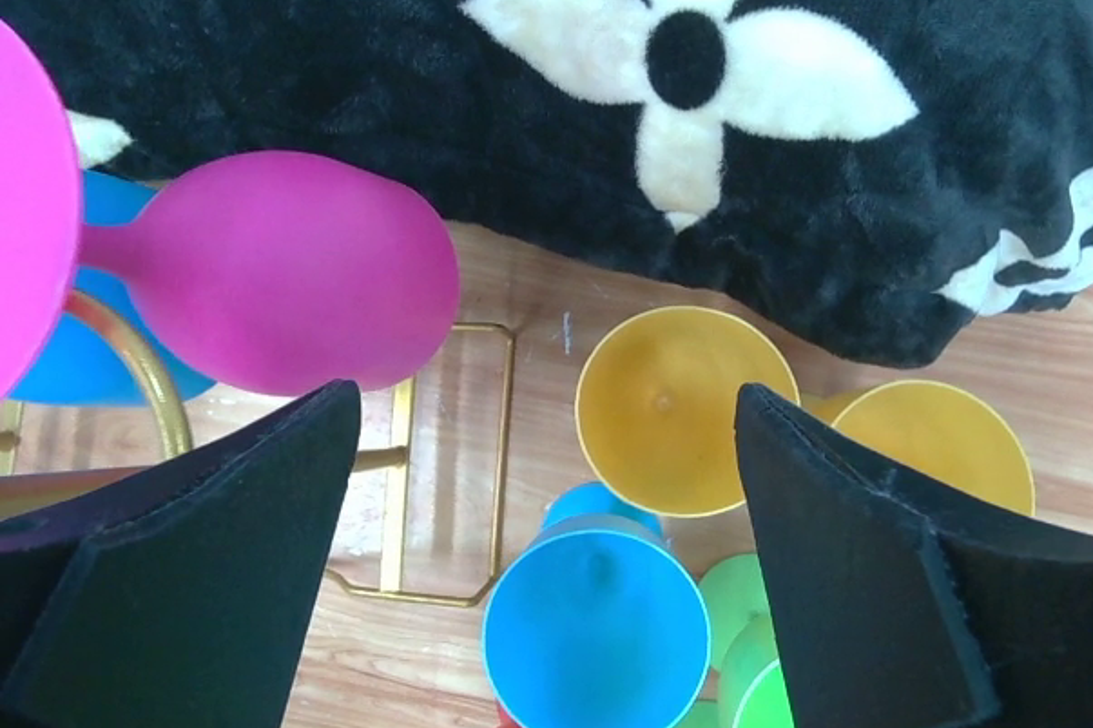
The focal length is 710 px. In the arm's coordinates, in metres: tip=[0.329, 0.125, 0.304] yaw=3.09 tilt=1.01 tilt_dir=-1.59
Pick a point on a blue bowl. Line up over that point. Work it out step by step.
Blue bowl: at (78, 372)
Where the gripper would land: (573, 406)
Gap right in the picture ≈ -0.164 m
Gap up in the picture ≈ 0.011 m
Picture right, in the arm's axes = (cos(yaw), sin(yaw)) = (cos(3.09), sin(3.09)) = (-0.999, 0.052)
Picture up, in the arm's axes = (-sin(yaw), cos(yaw)) = (-0.052, -0.999)
Move = gap right × picture right + gap up × picture up = -0.164 × (-0.999, 0.052) + 0.011 × (-0.052, -0.999) = (0.163, -0.020) m
New position = tip + move = (0.329, 0.125) + (0.163, -0.020) = (0.492, 0.105) m
Distance to move = √(0.163² + (-0.020)²) = 0.164 m
Lined up to begin with (within 0.02 m)? 0.164 ≥ 0.02, so no
